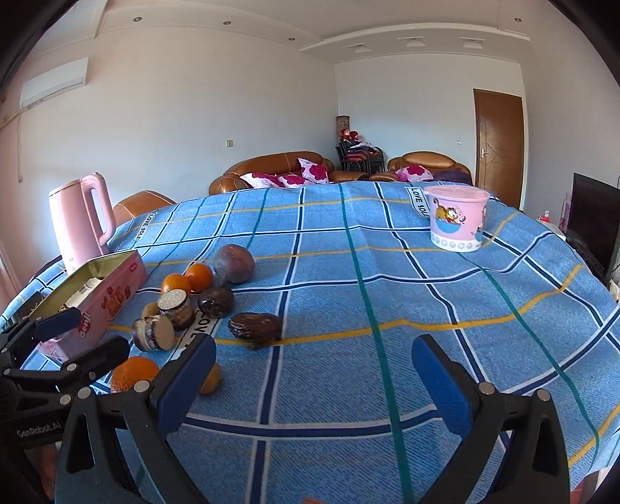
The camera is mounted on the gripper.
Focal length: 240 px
**Tell me the distance from the camera to point 342,247. Tell me briefly.**
Its depth is about 0.33 metres.

**Tell me the distance from the camera to point 292,168. Tell me briefly.**
Its depth is about 2.98 metres.

**Tell me the distance from the camera to point 127,192. Tell me briefly.**
Its depth is about 1.73 metres.

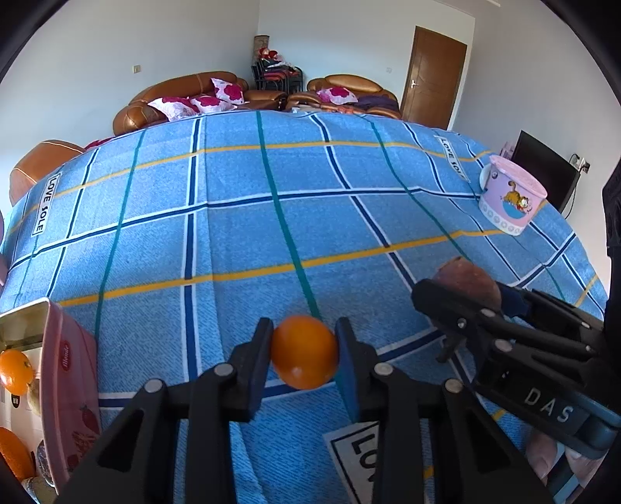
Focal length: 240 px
**Tell me the distance from the camera to point 269,312. Tell me briefly.**
Its depth is about 0.14 metres.

**Tell me the distance from the camera to point 194,96. Tell me briefly.**
Its depth is about 1.87 metres.

**Tell me the distance from the camera to point 470,273. Tell me briefly.**
Its depth is about 0.11 metres.

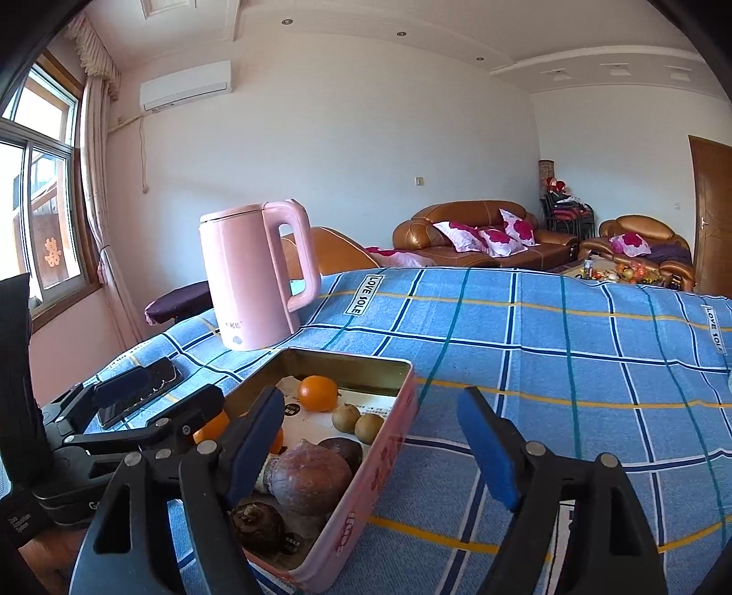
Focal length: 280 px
**Tell me the distance from the camera to point 578,286. Tell me briefly.**
Its depth is about 0.33 metres.

**Tell me the distance from the camera to point 464,528. Tell me briefly.**
Its depth is about 0.13 metres.

**Tell me the distance from the camera to point 587,272. Tell me briefly.**
Its depth is about 1.33 metres.

